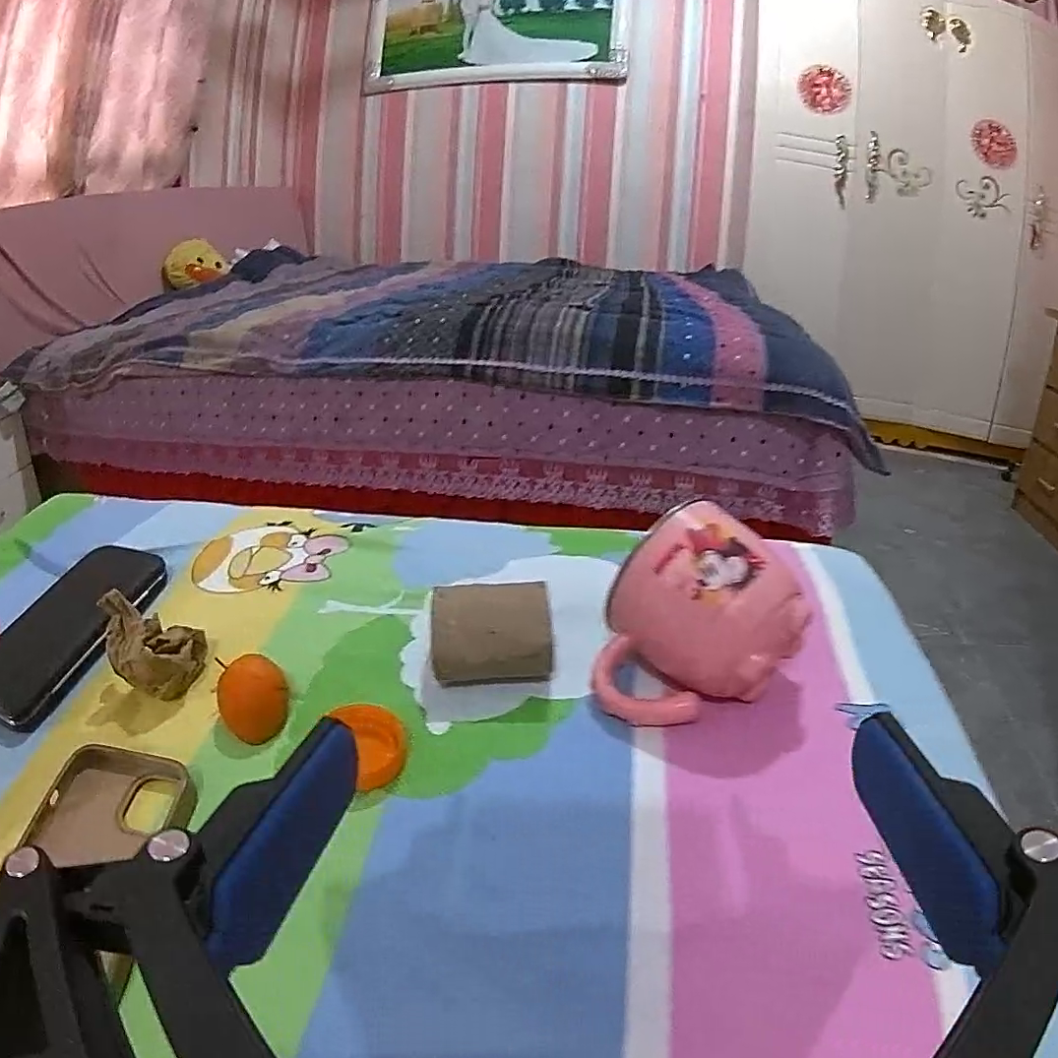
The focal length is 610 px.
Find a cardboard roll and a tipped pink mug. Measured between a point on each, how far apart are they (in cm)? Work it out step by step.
Cardboard roll: at (489, 629), depth: about 26.3 cm
Tipped pink mug: at (704, 624), depth: about 24.4 cm
Offset across the image: about 9.1 cm
Depth offset = 26.3 - 24.4 = 1.9 cm
Straight-line distance = sqrt(offset across the image^2 + depth offset^2) = sqrt(9.1^2 + 1.9^2) = 9.3 cm
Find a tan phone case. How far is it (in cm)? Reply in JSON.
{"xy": [108, 801], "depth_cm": 17.5}
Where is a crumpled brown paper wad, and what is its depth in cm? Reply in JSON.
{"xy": [153, 649], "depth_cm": 22.9}
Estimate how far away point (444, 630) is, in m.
0.26
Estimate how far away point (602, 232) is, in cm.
261.7
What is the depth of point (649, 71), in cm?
220.8
